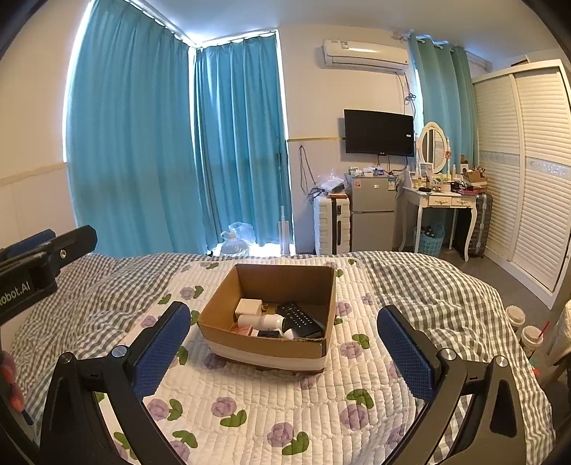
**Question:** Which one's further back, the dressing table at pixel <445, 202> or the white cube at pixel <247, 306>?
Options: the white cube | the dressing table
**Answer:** the dressing table

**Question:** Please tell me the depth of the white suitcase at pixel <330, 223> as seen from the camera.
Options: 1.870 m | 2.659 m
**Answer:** 1.870 m

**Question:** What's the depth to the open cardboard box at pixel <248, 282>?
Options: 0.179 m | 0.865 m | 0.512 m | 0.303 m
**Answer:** 0.512 m

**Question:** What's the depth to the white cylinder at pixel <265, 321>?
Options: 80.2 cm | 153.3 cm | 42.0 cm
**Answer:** 42.0 cm

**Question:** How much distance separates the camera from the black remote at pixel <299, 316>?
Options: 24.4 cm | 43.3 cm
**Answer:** 43.3 cm

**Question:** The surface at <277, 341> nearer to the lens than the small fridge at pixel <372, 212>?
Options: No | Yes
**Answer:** Yes

